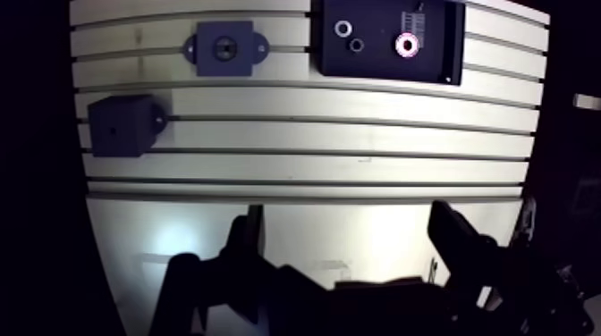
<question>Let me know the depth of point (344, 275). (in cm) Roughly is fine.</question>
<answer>58 centimetres</answer>
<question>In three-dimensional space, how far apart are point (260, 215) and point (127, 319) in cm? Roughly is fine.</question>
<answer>63 centimetres</answer>
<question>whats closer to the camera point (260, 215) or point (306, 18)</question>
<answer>point (260, 215)</answer>
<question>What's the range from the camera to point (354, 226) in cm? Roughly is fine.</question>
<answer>55 centimetres</answer>
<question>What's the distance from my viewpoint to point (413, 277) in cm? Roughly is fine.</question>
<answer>59 centimetres</answer>
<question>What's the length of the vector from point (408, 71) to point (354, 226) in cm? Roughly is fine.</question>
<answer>26 centimetres</answer>
